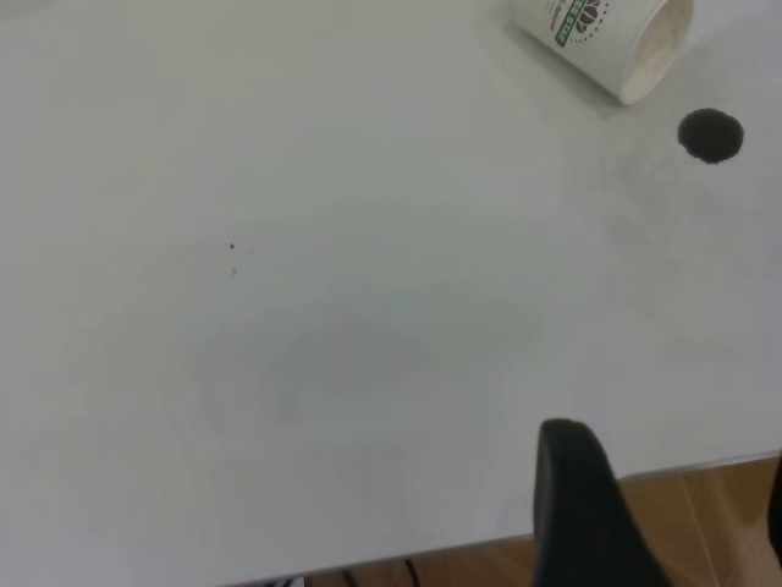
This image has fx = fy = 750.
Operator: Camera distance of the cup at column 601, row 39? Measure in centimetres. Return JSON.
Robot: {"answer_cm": 55.2}
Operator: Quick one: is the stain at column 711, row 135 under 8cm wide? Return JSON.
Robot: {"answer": true}
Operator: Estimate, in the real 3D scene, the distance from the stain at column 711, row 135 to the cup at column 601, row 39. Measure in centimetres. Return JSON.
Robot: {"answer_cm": 11.9}
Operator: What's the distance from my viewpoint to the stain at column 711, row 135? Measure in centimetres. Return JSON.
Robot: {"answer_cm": 58.8}
